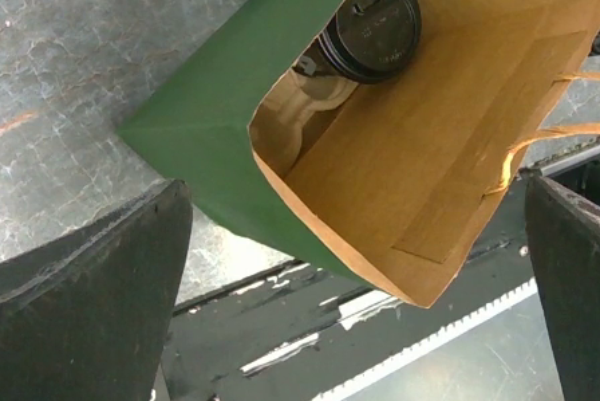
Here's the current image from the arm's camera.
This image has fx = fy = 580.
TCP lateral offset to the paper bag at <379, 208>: right: 0.5 inches
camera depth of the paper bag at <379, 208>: 12.7 inches
